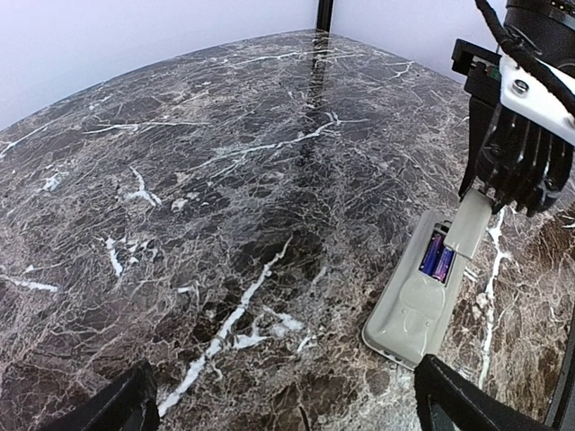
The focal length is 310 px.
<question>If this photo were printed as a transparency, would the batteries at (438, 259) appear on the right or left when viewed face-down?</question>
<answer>left</answer>
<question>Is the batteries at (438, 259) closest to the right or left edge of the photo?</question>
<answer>right</answer>
